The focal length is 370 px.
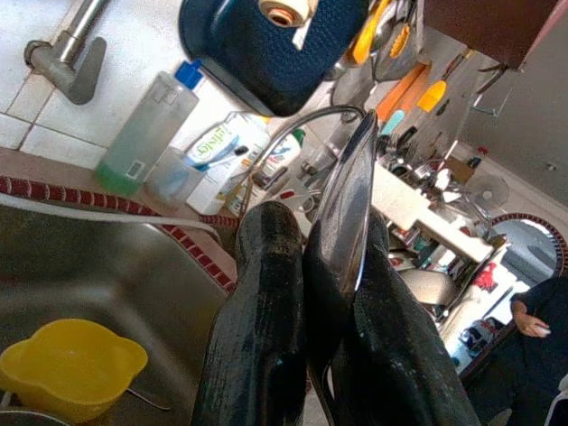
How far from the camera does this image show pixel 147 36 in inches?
17.18

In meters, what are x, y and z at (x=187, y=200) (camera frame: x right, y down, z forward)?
(-0.168, -0.021, 0.635)

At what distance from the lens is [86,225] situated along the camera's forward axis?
0.420 metres

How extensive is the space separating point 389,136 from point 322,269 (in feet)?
2.962

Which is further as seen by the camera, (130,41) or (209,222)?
(209,222)

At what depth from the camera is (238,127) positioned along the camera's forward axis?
1.993 feet

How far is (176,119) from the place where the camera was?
0.476 metres

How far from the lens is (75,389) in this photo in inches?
13.00

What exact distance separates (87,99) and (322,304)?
1.212 feet

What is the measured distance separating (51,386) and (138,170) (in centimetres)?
26.2

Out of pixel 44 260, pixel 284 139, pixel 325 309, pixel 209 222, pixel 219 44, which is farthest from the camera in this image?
pixel 284 139

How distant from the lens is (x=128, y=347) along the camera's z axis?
40.9 centimetres

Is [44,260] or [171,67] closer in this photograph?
[44,260]

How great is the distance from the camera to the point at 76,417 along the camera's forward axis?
0.326 metres

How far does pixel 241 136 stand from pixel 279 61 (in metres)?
0.139

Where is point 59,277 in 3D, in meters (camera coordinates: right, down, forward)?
(-0.273, 0.078, 0.439)

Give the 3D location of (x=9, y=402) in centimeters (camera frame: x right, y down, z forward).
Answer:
(-23.2, 16.0, 30.7)

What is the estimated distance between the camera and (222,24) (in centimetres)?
45.7

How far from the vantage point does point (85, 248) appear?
0.442 meters

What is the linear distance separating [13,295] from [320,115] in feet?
1.932

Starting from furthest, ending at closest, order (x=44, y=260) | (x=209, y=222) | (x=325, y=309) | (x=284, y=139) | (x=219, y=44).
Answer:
1. (x=284, y=139)
2. (x=209, y=222)
3. (x=219, y=44)
4. (x=44, y=260)
5. (x=325, y=309)

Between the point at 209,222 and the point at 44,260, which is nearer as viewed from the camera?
the point at 44,260

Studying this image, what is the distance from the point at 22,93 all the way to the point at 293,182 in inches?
24.87
